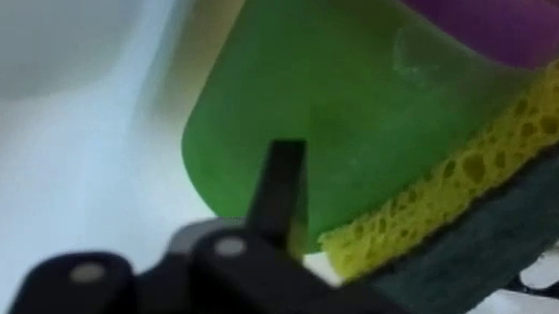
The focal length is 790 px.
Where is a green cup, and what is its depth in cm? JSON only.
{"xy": [340, 74], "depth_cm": 18.3}
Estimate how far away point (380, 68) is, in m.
0.178
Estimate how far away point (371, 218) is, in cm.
20.4
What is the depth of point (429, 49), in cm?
17.4
